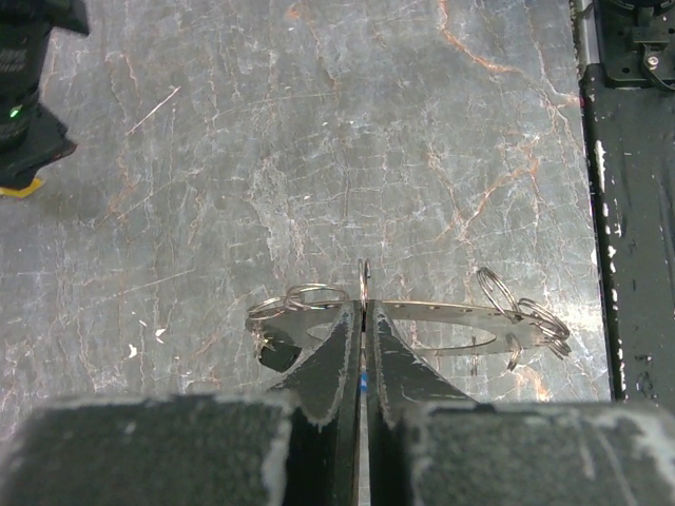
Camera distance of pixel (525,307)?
It's 12.4 in away.

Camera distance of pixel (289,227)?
It's 14.8 in away.

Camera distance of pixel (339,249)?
It's 14.2 in away.

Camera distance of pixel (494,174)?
It's 14.1 in away.

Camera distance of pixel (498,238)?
It's 13.3 in away.

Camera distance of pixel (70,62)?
It's 19.5 in away.

